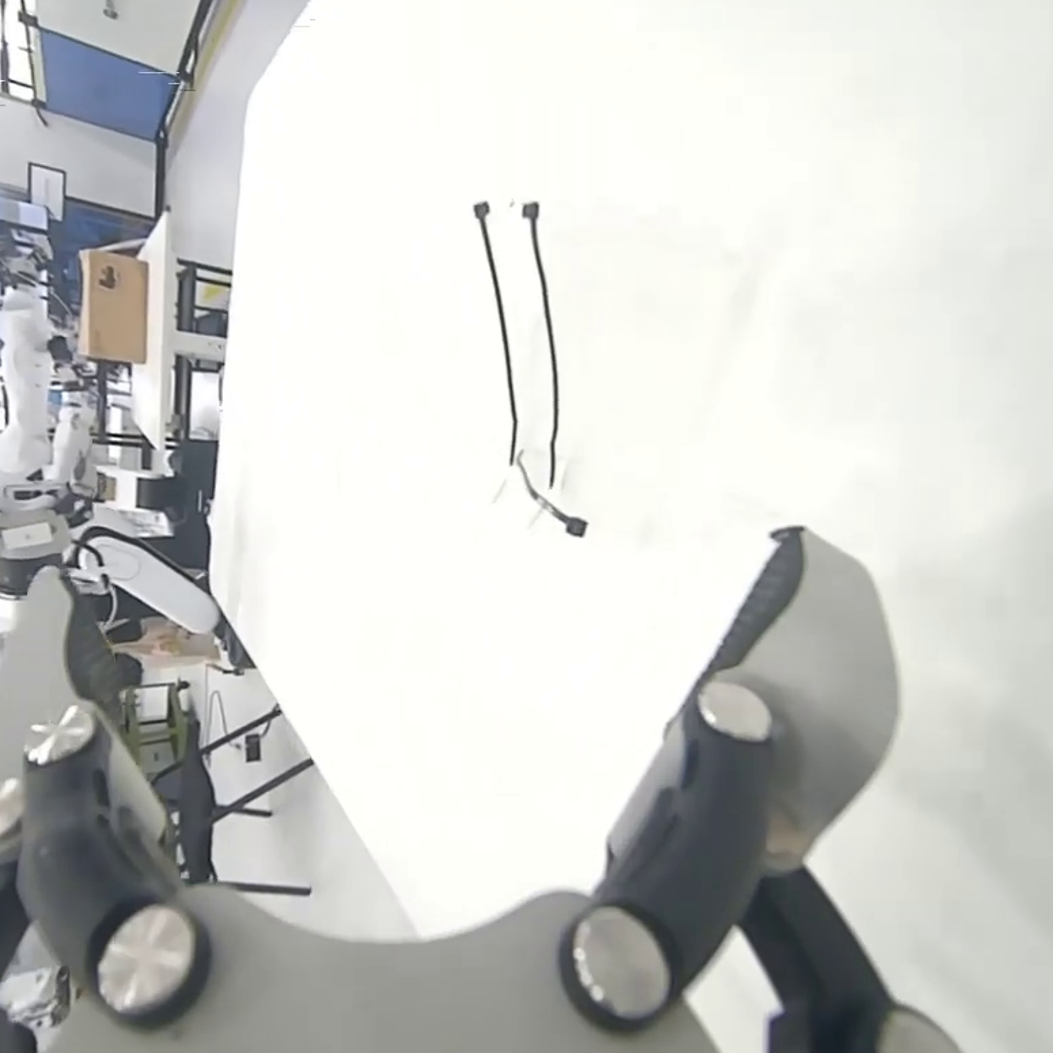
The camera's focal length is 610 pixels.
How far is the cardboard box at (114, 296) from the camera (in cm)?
166.1
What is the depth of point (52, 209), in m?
3.812
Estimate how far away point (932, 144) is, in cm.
13.2
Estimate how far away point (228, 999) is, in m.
0.056
